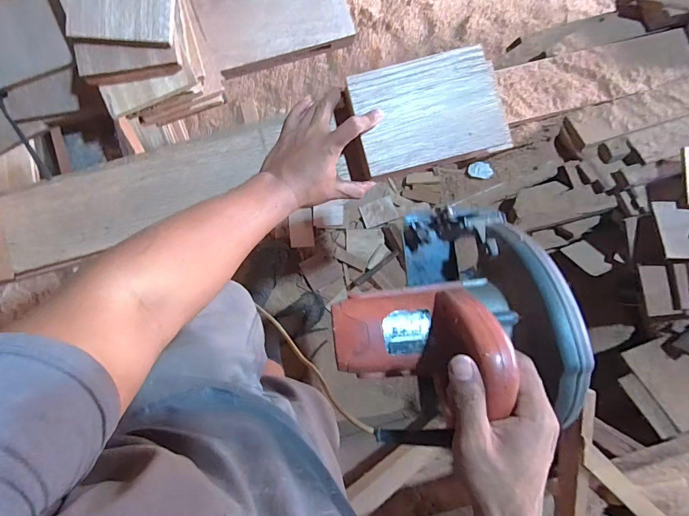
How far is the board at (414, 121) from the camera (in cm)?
50.0
